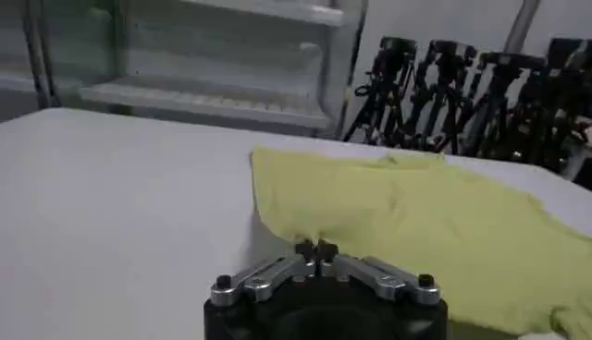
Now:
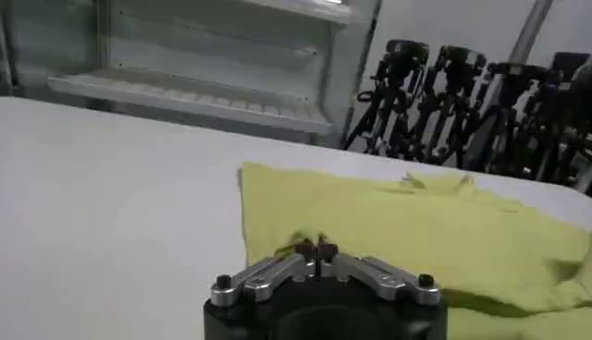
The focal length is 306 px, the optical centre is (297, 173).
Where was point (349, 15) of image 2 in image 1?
[340, 18]
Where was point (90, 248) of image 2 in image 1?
[141, 207]
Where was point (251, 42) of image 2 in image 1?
[254, 46]
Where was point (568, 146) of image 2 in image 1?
[558, 129]
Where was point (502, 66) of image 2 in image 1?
[493, 56]
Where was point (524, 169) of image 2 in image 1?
[514, 153]
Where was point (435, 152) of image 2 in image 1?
[430, 141]
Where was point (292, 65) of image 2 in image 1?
[293, 65]
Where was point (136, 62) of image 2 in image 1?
[151, 69]
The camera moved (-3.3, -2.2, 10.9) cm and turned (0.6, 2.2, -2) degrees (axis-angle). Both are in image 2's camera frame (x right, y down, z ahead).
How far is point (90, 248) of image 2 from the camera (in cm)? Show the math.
In image 1: (141, 207)
Lens distortion: small
With the camera's turn undone = (141, 207) rotated by (-0.6, -2.2, 2) degrees = (125, 205)
Parallax in y = 205 - 248 = -43 px
Pixels from centre = 205 - 173 = 32 px
Depth = (focal length * move down - pixels from centre * move ahead) / parallax = (306 * (-2.2) - 32 * 10.9) / (-43) = (-673.2 - 348.8) / (-43) = -1022 / (-43) = 23.8 cm
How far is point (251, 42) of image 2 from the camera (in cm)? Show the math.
In image 1: (254, 46)
Lens distortion: small
With the camera's turn undone = (254, 46) rotated by (-0.6, -2.2, 2) degrees = (247, 47)
Parallax in y = 47 - 42 = 5 px, too small to triangulate
Depth by eye ~ 129.5 cm
